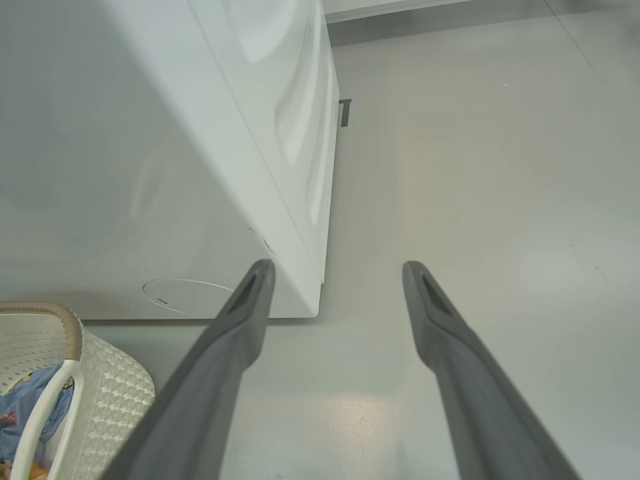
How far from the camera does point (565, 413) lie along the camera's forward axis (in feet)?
0.925

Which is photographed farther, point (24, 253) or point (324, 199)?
point (324, 199)

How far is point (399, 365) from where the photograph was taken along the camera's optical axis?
1.091 feet

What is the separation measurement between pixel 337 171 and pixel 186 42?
1.213ft

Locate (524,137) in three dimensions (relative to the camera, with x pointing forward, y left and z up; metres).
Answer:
(0.469, -0.296, 0.149)

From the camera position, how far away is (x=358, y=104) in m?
0.591

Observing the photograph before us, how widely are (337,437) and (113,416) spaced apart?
20.2cm

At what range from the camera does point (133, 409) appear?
31.6 centimetres

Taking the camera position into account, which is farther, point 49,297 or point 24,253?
point 49,297

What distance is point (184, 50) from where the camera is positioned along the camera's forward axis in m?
0.144

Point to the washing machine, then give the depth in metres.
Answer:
[98, 167], 0.169 metres

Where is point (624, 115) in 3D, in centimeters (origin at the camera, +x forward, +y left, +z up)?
(45.4, -43.9, 18.1)

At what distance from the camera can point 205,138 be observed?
0.160m

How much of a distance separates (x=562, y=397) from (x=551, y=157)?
31.0 cm

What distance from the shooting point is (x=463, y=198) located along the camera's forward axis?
0.432 metres

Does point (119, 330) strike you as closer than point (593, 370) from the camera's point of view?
No

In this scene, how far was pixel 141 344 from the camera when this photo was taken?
1.311ft

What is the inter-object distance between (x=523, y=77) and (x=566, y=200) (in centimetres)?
26.9
